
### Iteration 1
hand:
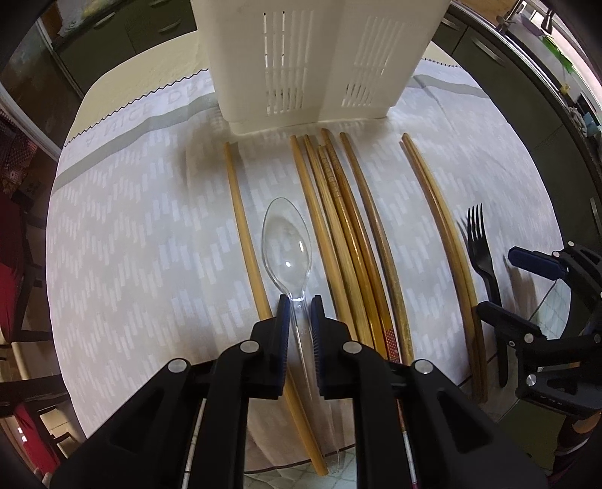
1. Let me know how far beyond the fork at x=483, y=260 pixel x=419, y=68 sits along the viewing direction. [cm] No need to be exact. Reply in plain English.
From the viewpoint, pixel x=419, y=68 is farther than the fork at x=483, y=260 by approximately 6 centimeters.
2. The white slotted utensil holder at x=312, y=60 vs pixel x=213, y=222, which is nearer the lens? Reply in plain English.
Checking the white slotted utensil holder at x=312, y=60 against pixel x=213, y=222, the one with less depth is the white slotted utensil holder at x=312, y=60.

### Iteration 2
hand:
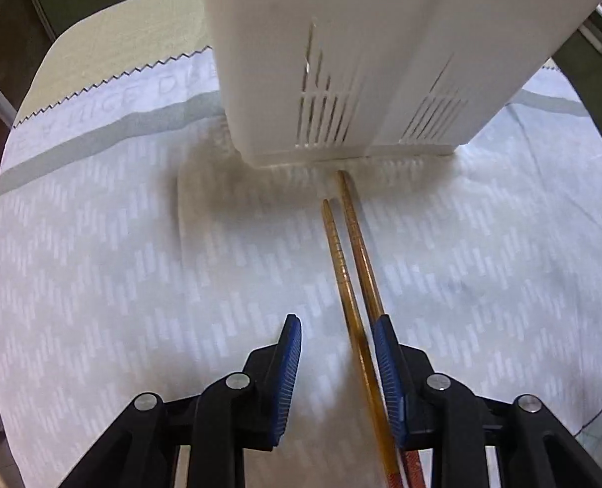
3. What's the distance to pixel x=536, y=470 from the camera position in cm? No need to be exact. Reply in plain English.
The scene depth at pixel x=536, y=470 is 4 centimeters.
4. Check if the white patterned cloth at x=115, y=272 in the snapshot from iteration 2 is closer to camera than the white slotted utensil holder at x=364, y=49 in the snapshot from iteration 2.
no
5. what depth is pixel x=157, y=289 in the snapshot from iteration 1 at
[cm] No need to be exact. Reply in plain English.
From where the picture was taken, pixel x=157, y=289 in the snapshot from iteration 1 is about 12 centimeters away.
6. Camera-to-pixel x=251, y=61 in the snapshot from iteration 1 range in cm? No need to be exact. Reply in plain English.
The distance between the camera and pixel x=251, y=61 in the snapshot from iteration 1 comes out to 8 centimeters.
